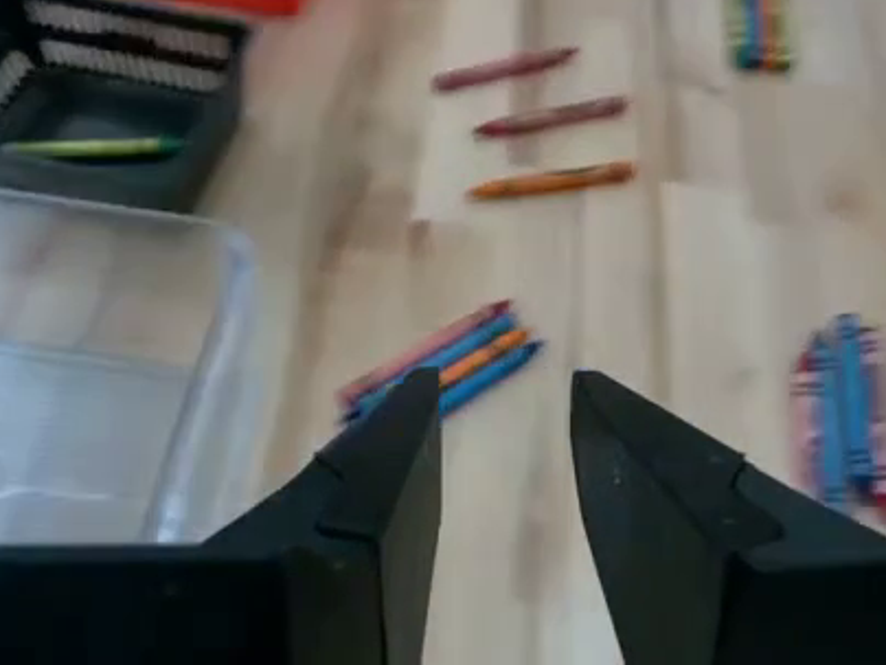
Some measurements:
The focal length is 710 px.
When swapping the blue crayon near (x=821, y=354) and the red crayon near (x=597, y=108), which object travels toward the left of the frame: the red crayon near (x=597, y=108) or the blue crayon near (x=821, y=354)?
The blue crayon.
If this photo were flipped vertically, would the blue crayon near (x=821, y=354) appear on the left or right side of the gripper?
Right.
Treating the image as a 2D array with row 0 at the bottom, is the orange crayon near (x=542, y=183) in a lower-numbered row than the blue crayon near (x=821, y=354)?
No.
